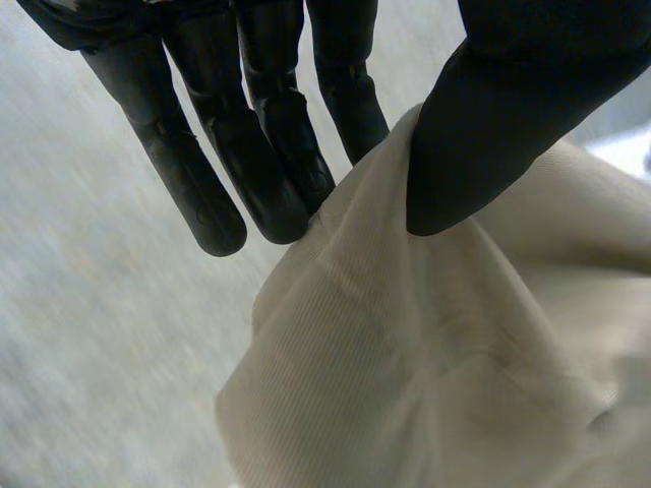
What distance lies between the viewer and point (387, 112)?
31.22 inches

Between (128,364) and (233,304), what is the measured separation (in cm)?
18.4

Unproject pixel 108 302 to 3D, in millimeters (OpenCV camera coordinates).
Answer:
(-338, 86, 616)

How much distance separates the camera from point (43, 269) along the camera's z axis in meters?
0.589

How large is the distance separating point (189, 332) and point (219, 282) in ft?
0.311

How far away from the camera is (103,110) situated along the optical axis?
62.6 cm

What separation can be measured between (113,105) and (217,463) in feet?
1.991

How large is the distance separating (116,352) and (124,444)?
144 millimetres

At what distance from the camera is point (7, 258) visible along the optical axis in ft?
1.886

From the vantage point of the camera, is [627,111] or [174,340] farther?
[627,111]

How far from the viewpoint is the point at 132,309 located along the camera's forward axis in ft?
2.056

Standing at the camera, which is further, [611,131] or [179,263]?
[611,131]

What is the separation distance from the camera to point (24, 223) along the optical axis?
0.584 m

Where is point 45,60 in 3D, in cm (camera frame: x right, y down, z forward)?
(-42.8, -28.5, 60.2)

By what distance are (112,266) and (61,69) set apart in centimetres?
31.4

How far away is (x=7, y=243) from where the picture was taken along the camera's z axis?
0.576 metres

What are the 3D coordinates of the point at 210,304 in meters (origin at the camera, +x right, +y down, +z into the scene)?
(-0.194, 0.095, 0.666)

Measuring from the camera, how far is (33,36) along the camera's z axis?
599 mm

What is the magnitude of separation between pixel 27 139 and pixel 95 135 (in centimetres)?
9.0

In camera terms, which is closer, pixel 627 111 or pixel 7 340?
pixel 7 340

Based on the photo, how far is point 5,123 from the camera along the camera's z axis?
58.2 cm
